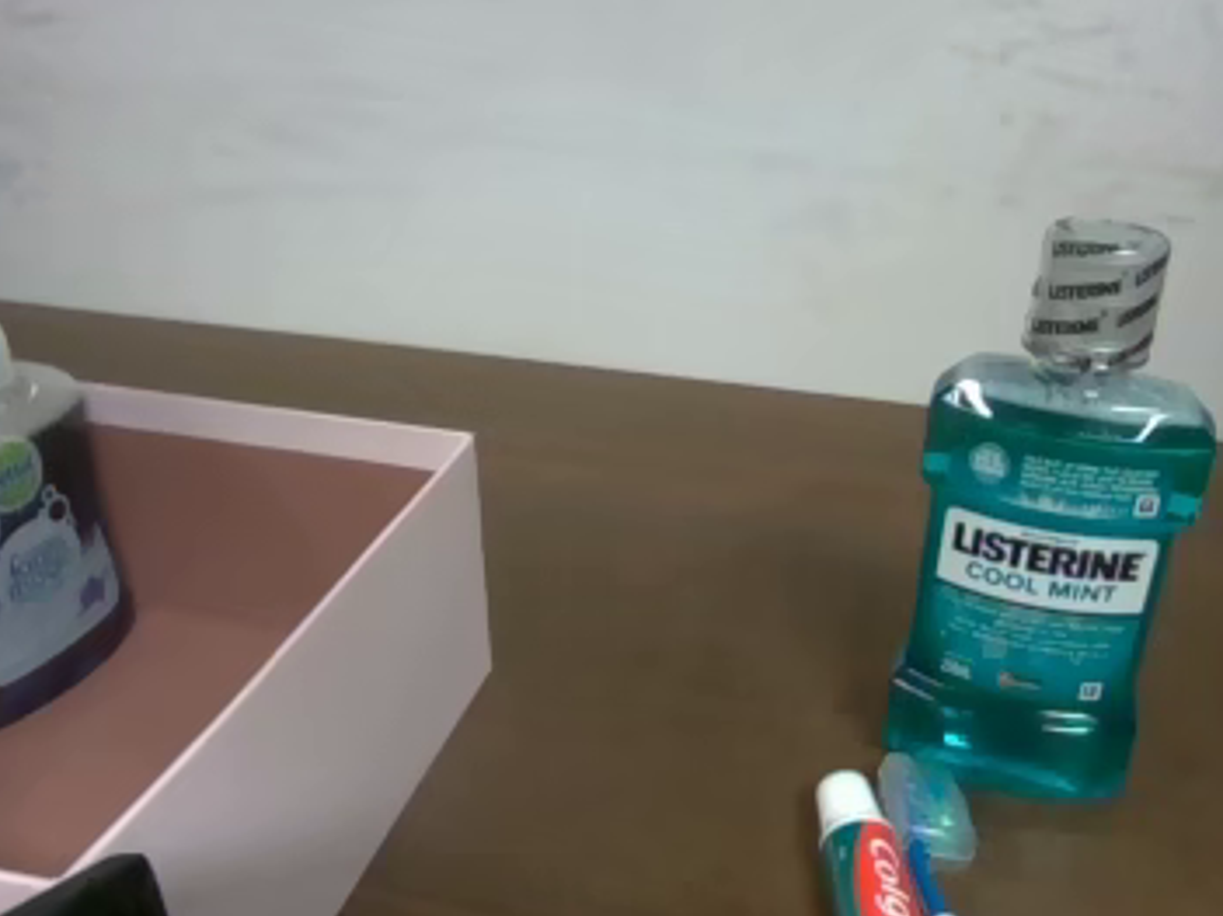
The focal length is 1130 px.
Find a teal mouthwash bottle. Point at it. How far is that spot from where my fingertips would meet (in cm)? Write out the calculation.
Where the fingertips would meet: at (708, 915), depth ≈ 9.5 cm
Teal mouthwash bottle: at (1074, 440), depth ≈ 29.7 cm
Ahead = object depth − fingertip depth = 29.7 − 9.5 = 20.2 cm
Right of the fingertips ≈ 9.6 cm
Down from the fingertips ≈ -5.1 cm
Distance = √(ahead² + right² + down²) = √(20.2² + 9.6² + (-5.1)²) = 22.9 cm
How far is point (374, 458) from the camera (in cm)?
35.2
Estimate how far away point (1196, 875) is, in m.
0.331
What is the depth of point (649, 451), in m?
0.567
